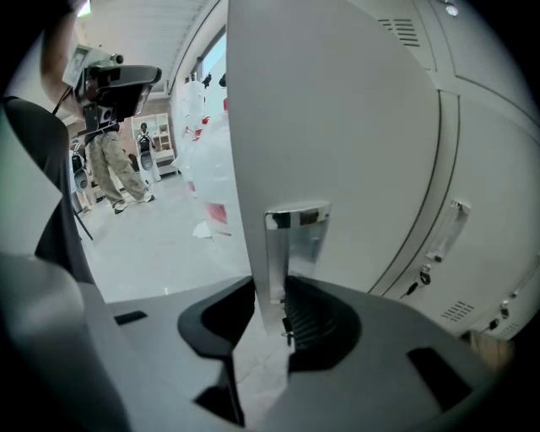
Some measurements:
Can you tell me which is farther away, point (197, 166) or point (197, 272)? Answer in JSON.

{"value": "point (197, 272)"}

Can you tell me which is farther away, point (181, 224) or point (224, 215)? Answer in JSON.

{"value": "point (181, 224)"}

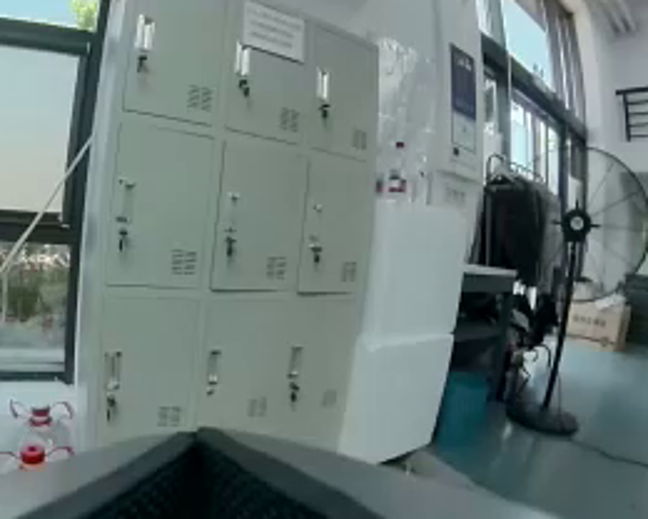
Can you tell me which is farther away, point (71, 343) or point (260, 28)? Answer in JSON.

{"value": "point (71, 343)"}

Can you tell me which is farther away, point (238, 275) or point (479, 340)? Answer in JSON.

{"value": "point (479, 340)"}

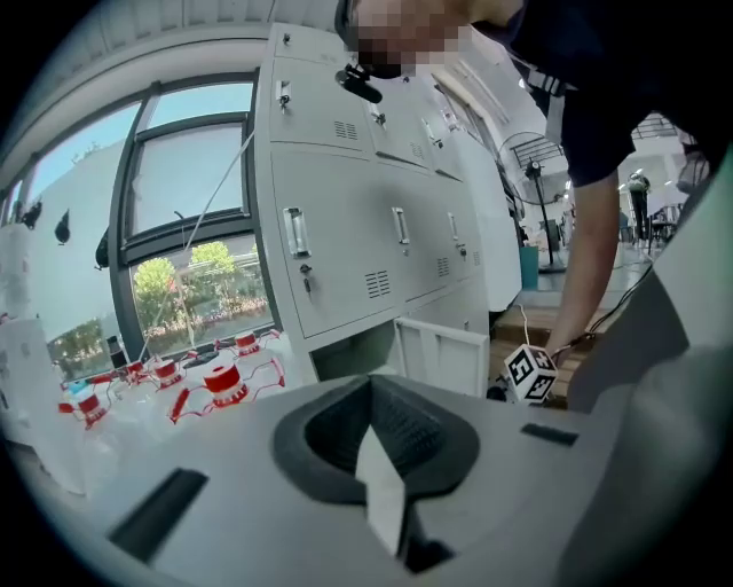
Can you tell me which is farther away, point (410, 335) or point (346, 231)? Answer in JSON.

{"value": "point (410, 335)"}

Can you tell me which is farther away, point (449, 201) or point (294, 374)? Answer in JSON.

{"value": "point (449, 201)"}

